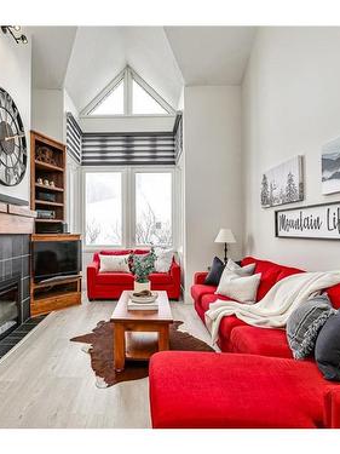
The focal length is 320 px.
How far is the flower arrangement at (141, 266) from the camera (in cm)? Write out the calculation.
Endpoints: (144, 252), (143, 283)
Actual size: about 30.6 cm
Size in pixels = sqrt((144 - 143)^2 + (283 - 252)^2) = 31 px
Depth = focal length * actual size / size in pixels = 320 * 30.6 / 31 = 315.9 cm
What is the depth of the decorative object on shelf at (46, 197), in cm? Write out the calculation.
Endpoints: (36, 195), (56, 197)
Actual size: about 30.9 cm
Size in pixels = sqrt((56 - 36)^2 + (197 - 195)^2) = 20 px
Depth = focal length * actual size / size in pixels = 320 * 30.9 / 20 = 494.4 cm
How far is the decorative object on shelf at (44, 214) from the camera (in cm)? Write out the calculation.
Endpoints: (35, 213), (55, 214)
Actual size: about 28.1 cm
Size in pixels = sqrt((55 - 35)^2 + (214 - 213)^2) = 20 px
Depth = focal length * actual size / size in pixels = 320 * 28.1 / 20 = 449.6 cm
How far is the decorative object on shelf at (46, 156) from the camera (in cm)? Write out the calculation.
Endpoints: (35, 152), (57, 159)
Actual size: about 32.4 cm
Size in pixels = sqrt((57 - 35)^2 + (159 - 152)^2) = 23 px
Depth = focal length * actual size / size in pixels = 320 * 32.4 / 23 = 450.8 cm
